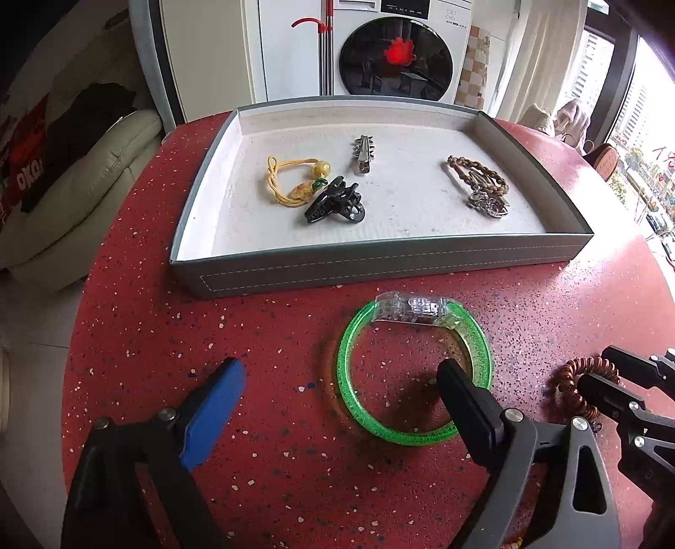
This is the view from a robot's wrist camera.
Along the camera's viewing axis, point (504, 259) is 14.0 centimeters out.
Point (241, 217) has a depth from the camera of 16.6 centimeters.
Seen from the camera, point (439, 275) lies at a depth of 14.7 centimeters.
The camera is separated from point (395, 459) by 9.7 centimeters.
